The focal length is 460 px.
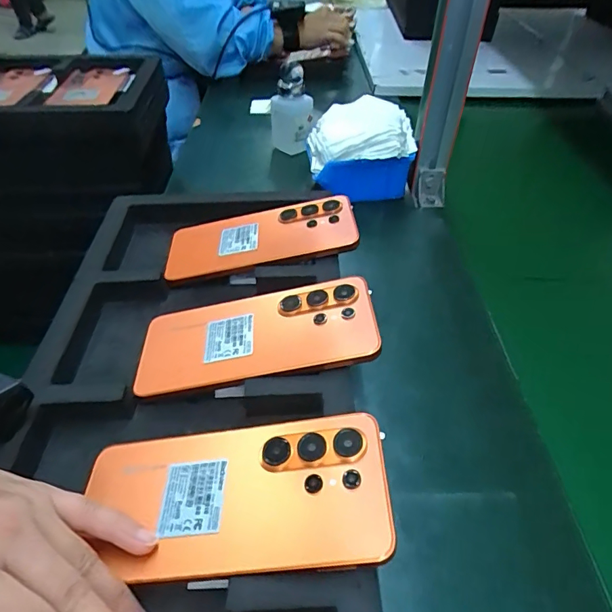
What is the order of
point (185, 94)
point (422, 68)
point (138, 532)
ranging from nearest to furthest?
point (138, 532) → point (422, 68) → point (185, 94)

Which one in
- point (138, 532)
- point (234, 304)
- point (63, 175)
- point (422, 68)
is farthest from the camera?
point (422, 68)

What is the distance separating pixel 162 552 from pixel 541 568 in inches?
9.49

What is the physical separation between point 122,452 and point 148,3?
1059mm

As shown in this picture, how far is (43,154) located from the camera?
58.0 cm

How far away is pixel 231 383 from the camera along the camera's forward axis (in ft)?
0.996

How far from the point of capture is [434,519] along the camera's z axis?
0.323m

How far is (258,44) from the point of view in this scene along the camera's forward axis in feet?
3.244

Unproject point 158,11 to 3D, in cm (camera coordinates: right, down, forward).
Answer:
(-31.7, -63.5, 98.2)

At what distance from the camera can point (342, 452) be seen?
0.799 ft

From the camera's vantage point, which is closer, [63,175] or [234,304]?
[234,304]

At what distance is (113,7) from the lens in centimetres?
106.4

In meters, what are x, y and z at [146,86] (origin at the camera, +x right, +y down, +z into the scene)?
(-0.231, -0.318, 0.661)

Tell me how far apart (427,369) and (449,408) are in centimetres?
4.3

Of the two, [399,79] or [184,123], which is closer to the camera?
[399,79]

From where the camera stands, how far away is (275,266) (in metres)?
0.381

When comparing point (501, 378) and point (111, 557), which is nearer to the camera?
point (111, 557)

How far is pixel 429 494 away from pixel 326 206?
0.255m

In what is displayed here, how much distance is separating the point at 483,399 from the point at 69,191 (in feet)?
1.831

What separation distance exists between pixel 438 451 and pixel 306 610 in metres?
0.191

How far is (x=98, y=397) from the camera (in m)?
0.295

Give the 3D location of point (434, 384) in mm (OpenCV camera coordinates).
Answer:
(115, 71, 408)

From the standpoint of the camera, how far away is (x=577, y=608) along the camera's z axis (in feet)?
0.916
